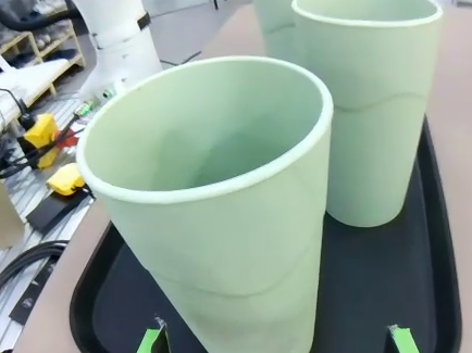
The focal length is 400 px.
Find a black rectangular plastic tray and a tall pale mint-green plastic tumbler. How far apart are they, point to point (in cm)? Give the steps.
Black rectangular plastic tray: at (386, 275), depth ≈ 26.0 cm
Tall pale mint-green plastic tumbler: at (205, 161), depth ≈ 18.4 cm
Gap in the image plane ≈ 12.7 cm
Depth gap = 26.0 - 18.4 = 7.6 cm
Straight-line distance = sqrt(gap in the image plane^2 + depth gap^2) = sqrt(12.7^2 + 7.6^2) = 14.8 cm
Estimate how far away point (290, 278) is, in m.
0.144
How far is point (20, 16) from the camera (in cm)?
248.8
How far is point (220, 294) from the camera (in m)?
0.134
